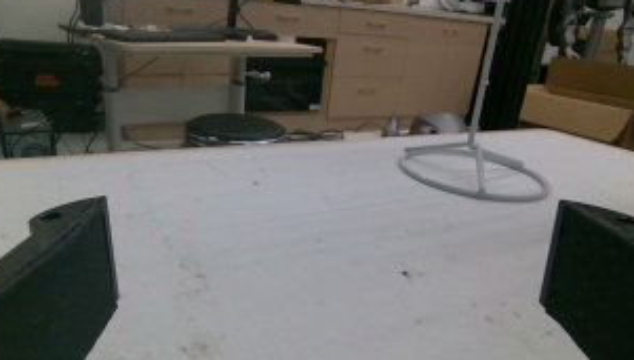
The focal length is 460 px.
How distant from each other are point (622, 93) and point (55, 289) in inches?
95.39

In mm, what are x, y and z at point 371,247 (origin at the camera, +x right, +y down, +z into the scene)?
(35, 44, 302)

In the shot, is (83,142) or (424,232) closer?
(424,232)

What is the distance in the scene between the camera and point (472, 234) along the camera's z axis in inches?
13.56

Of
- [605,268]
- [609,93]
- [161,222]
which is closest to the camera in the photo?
[605,268]

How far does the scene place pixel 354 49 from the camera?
272.4 cm

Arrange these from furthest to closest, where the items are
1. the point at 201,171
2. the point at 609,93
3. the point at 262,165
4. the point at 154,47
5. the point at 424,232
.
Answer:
the point at 609,93, the point at 154,47, the point at 262,165, the point at 201,171, the point at 424,232

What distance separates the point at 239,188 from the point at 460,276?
187 mm

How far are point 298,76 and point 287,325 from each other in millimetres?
2541

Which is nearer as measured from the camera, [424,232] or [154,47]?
[424,232]

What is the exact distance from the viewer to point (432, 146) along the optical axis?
22.02 inches

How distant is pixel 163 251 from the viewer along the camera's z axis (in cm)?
26.4

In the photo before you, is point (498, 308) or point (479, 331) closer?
point (479, 331)

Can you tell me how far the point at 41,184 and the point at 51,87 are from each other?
91.93 inches

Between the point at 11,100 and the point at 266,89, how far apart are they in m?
1.342

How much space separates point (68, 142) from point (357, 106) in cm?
167.4

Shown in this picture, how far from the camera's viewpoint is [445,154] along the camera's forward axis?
568 millimetres

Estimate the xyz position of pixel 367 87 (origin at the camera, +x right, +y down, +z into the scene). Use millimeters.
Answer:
(303, -566, 2853)

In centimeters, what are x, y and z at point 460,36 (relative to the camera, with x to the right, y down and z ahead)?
(92.3, -92.8, 307.0)

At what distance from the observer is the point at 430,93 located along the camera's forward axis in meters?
3.108

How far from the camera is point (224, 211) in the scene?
0.330m

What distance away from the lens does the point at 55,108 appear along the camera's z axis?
234.2 centimetres

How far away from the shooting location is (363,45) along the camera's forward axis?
2739 mm
